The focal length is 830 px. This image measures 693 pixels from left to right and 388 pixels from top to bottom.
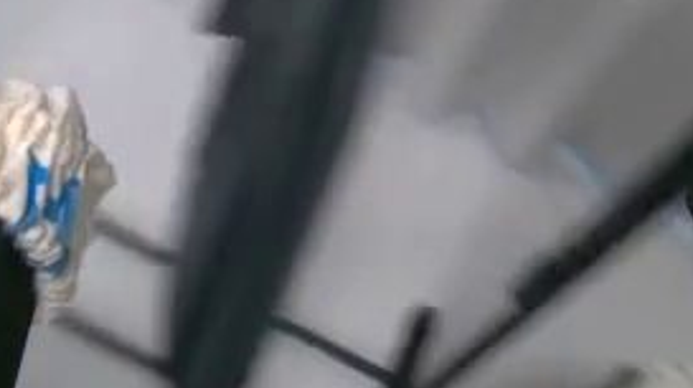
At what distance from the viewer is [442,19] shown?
54.08 inches

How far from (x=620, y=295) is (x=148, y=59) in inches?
35.35

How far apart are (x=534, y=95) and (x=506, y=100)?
0.058 metres

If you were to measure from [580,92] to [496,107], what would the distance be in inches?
6.44

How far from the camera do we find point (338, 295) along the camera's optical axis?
48.87 inches

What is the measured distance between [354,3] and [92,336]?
2.741 ft

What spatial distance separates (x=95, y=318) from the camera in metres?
1.108

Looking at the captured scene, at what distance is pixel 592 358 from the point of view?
4.458 ft

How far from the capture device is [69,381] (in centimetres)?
106.4

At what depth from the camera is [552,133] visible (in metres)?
1.467

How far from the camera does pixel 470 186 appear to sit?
1429 mm

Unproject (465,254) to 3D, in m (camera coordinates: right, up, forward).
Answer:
(0.194, -0.098, 1.356)

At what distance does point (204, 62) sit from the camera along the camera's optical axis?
1370mm

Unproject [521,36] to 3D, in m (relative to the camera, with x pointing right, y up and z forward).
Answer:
(0.288, 0.260, 1.348)

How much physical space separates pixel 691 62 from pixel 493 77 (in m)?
0.324

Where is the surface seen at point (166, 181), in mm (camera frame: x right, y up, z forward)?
(-273, 20, 1240)

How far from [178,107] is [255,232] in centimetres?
86.1

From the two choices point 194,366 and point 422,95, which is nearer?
point 194,366

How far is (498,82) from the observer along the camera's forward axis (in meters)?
1.449
